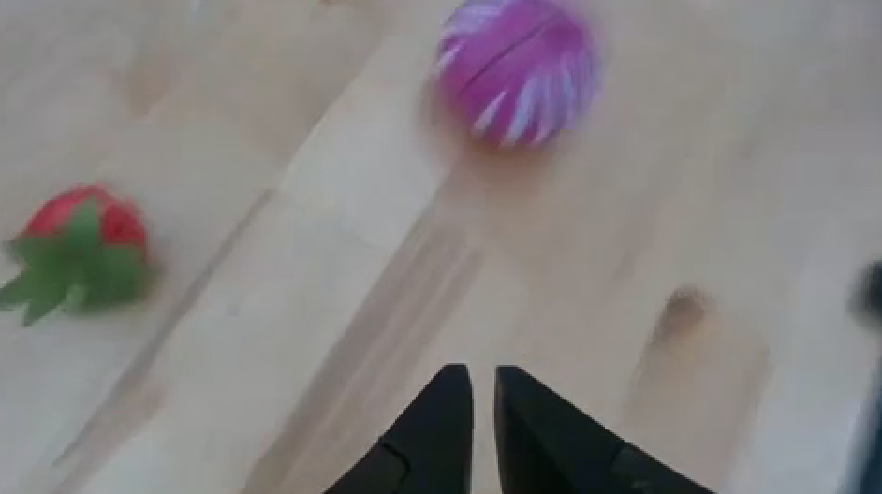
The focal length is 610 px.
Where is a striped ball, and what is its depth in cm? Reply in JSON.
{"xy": [519, 72], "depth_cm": 19.1}
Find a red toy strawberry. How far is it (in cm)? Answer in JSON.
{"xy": [77, 249], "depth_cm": 15.6}
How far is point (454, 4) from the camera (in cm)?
23.8
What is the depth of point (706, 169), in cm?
24.5
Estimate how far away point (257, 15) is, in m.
0.218
